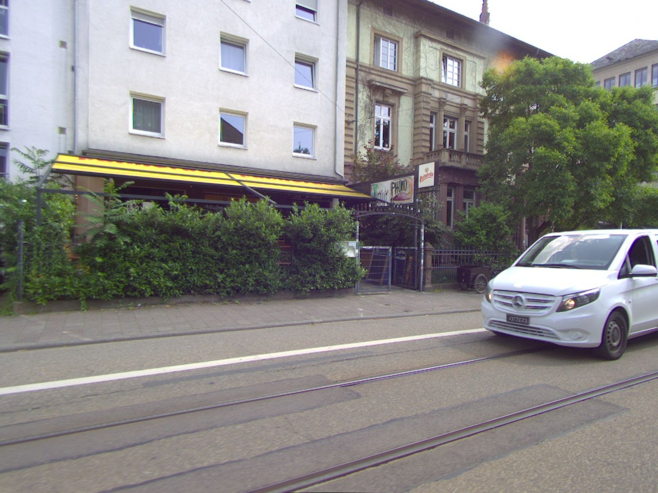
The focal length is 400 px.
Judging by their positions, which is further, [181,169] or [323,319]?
[181,169]

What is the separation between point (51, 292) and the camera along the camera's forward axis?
849 cm

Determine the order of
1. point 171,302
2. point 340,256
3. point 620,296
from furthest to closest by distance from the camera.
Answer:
point 340,256 > point 171,302 > point 620,296

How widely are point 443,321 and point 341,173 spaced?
11.7 meters

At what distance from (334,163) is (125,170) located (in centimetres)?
913

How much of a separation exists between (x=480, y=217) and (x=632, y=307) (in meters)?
9.52

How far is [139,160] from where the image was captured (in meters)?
13.9

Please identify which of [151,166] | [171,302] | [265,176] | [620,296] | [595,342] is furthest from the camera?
[265,176]

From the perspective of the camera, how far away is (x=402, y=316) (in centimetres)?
917

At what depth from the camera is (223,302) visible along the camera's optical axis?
388 inches

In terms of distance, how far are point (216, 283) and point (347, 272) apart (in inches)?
150

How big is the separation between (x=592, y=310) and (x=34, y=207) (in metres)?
11.0

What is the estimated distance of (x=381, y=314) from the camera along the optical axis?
9.52 metres

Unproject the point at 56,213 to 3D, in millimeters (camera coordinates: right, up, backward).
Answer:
(-6182, 728, -9226)

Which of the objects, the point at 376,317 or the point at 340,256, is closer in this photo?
the point at 376,317

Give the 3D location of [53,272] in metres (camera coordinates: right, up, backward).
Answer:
(-5.82, -0.52, -8.56)

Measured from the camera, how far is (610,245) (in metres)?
9.08

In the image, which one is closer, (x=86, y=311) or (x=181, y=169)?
(x=86, y=311)

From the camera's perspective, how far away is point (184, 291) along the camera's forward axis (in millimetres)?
9891

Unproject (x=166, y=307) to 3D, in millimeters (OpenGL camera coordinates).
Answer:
(-3592, -1301, -8978)

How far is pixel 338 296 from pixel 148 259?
504cm

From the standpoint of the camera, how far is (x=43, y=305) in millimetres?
8400

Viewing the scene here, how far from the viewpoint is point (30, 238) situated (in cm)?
841
